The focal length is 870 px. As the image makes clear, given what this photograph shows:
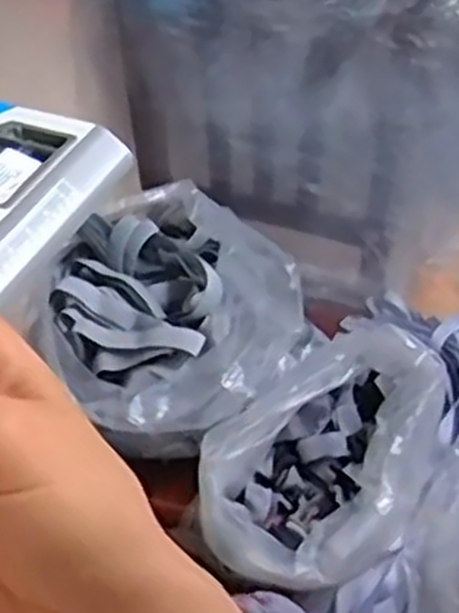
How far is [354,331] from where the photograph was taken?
1066 mm

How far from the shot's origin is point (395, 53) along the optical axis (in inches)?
34.83

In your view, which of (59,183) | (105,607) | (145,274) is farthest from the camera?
(145,274)

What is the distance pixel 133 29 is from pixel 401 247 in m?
0.421

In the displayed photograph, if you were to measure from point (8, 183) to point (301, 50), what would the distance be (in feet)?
1.261

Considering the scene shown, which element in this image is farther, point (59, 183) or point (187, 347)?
point (187, 347)

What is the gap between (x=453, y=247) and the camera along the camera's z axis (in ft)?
3.844

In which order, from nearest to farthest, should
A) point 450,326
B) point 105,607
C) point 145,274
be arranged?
point 105,607
point 145,274
point 450,326

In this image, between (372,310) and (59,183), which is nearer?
(59,183)

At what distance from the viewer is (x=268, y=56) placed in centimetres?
97.1

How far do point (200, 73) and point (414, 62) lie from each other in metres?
0.268

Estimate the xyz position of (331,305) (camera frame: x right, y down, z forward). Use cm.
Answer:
(12.7, -0.4, 108.2)

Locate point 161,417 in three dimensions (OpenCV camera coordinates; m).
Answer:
(-0.062, 0.100, 0.829)

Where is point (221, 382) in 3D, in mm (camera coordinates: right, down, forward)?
(-7, 70, 846)

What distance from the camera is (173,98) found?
1.060 metres

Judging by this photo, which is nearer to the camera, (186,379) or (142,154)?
(186,379)

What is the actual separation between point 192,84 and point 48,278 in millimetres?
298

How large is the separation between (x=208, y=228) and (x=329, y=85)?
0.218 meters

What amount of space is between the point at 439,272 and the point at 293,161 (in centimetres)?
24.7

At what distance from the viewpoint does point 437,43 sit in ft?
2.805

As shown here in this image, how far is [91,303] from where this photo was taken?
2.983 feet

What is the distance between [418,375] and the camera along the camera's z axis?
2.991ft

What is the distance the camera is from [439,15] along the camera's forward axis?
0.845m
